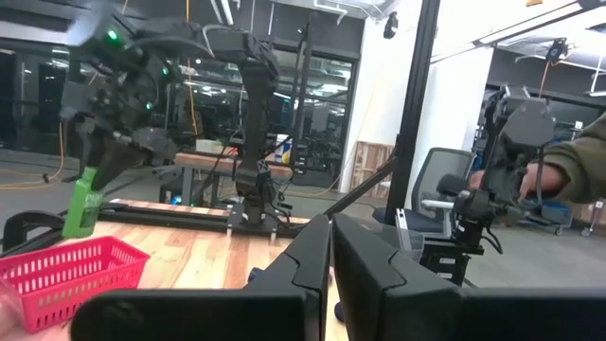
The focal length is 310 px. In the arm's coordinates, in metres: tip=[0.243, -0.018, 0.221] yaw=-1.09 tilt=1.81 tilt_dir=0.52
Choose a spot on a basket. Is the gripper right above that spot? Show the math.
Basket: at (51, 293)
Going straight down, the gripper lands: below the image
Error right in the image ~ -0.275 m
Error up in the image ~ 0.220 m
Image right, in the arm's axes = (cos(yaw), sin(yaw)) = (cos(-1.09), sin(-1.09)) = (0.462, -0.887)
Image up, in the arm's axes = (-sin(yaw), cos(yaw)) = (0.887, 0.462)
Move = error right * image right + error up * image up = -0.275 * (0.462, -0.887) + 0.220 * (0.887, 0.462) = (0.068, 0.346) m
New position = tip + move = (0.243, -0.018) + (0.068, 0.346) = (0.311, 0.328) m
Length of the move = sqrt(0.068**2 + 0.346**2) = 0.353 m
Lined up (within 0.02 m)? 0.353 >= 0.02, so no
